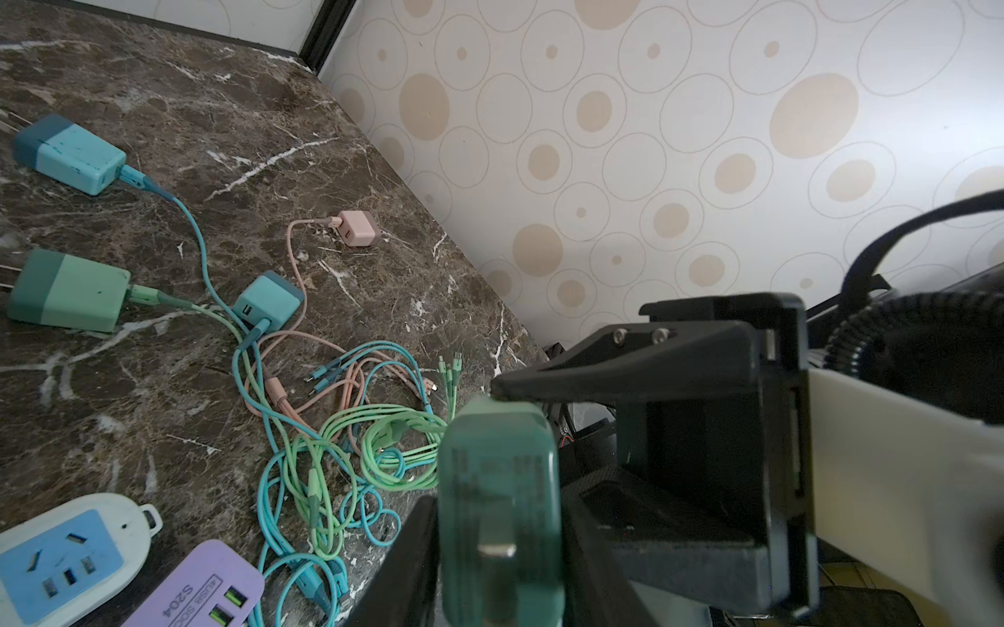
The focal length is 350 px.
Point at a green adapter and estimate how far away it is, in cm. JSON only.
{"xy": [500, 506], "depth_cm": 7.5}
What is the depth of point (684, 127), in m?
0.570
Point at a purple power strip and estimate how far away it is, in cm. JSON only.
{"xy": [210, 591], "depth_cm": 20.2}
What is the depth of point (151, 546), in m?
0.215
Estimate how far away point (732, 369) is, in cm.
10.7
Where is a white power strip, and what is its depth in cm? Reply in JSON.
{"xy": [81, 576], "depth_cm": 17.5}
